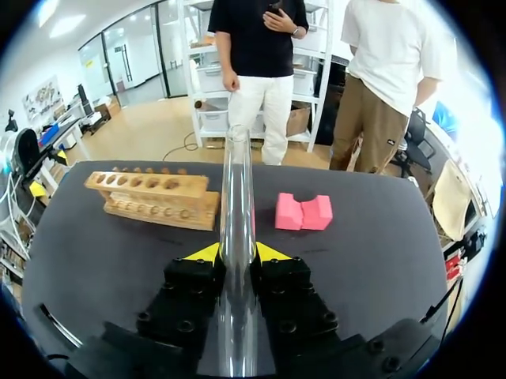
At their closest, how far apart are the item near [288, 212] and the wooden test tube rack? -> roughly 9.0 cm
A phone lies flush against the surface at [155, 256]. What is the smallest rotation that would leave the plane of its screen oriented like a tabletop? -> roughly 0°
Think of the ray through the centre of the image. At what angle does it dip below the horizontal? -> roughly 50°
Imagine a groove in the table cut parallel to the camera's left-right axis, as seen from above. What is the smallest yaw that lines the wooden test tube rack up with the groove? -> roughly 0°
